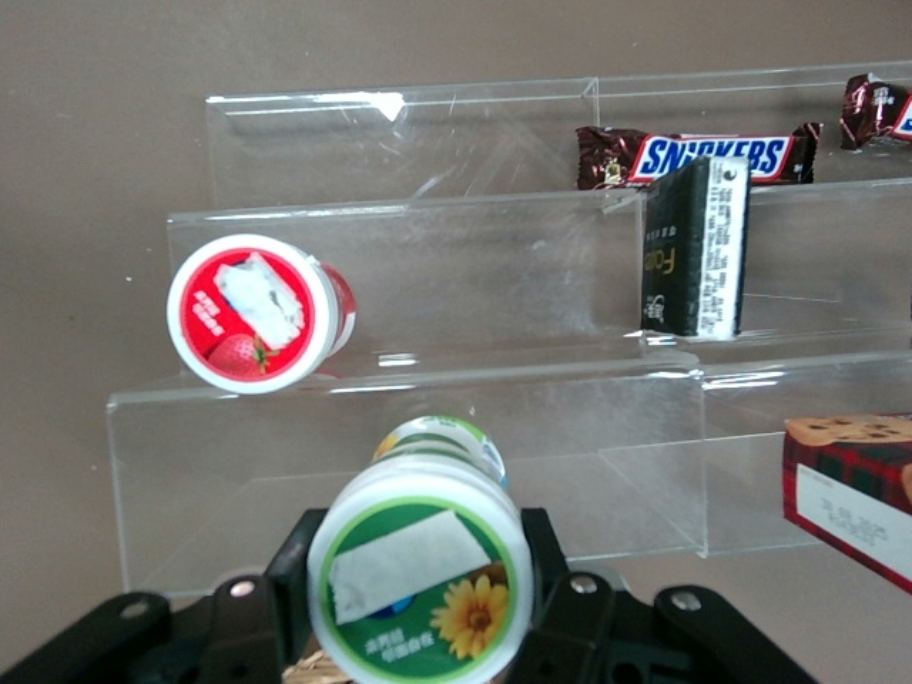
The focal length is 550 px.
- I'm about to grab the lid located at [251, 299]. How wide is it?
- about 0.056 metres
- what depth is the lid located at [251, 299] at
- about 0.183 metres
